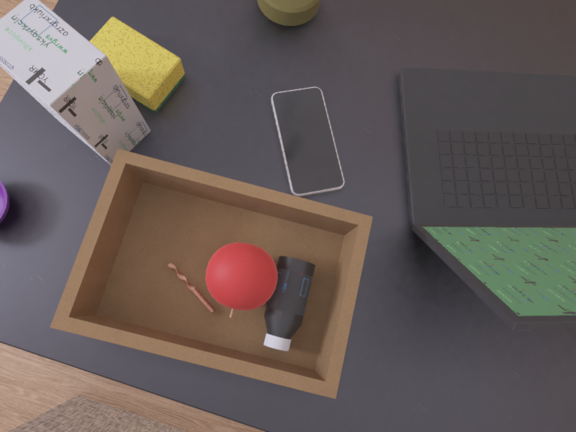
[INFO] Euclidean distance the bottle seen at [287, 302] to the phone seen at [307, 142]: 22cm
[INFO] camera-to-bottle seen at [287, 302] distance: 45cm
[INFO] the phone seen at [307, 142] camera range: 53cm
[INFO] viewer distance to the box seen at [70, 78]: 36cm
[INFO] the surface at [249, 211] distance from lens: 51cm
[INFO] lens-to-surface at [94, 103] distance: 40cm
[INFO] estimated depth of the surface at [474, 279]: 38cm
